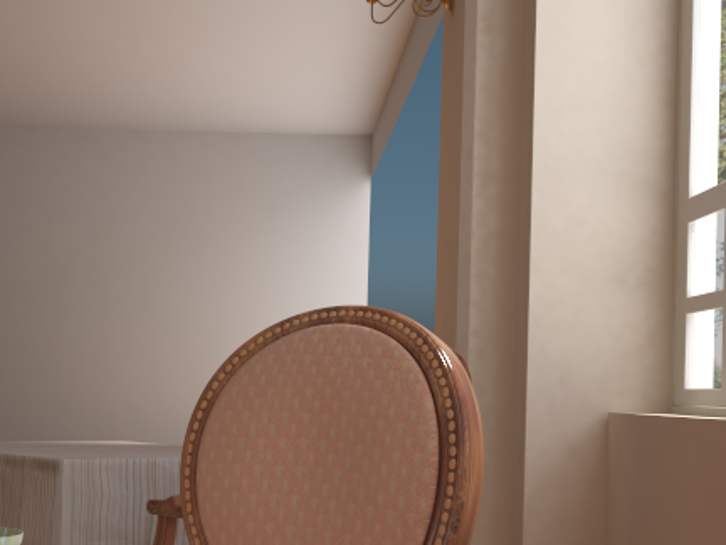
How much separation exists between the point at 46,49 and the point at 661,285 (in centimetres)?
1116

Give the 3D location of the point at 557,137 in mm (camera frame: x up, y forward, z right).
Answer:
(332, 3772, 474)

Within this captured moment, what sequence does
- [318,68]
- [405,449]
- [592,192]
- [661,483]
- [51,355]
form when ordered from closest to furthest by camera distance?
[405,449] → [661,483] → [592,192] → [318,68] → [51,355]

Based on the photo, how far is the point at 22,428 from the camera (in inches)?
708

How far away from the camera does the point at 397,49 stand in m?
13.9

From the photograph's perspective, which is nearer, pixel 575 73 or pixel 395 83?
pixel 575 73

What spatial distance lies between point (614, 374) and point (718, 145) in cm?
62

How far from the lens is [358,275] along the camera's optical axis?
1837 centimetres

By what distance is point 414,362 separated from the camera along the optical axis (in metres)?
1.68

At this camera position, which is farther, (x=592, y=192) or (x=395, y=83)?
(x=395, y=83)

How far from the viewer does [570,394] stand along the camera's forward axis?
3724 millimetres

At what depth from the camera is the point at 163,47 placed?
45.8 ft

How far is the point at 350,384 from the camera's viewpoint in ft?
5.58

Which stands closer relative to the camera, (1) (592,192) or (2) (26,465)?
(2) (26,465)

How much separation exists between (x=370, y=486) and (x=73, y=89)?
48.5 feet

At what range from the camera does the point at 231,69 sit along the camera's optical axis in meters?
14.9

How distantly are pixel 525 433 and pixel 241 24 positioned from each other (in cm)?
978

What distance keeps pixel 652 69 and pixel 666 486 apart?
1.15 m

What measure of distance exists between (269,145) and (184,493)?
16786mm

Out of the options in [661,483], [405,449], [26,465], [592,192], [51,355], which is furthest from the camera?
[51,355]

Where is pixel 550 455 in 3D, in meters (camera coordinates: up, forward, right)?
(-0.45, 3.71, 0.46)

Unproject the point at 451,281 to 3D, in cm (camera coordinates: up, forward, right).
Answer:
(-3, 409, 24)

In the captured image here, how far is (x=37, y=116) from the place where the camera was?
17562 millimetres
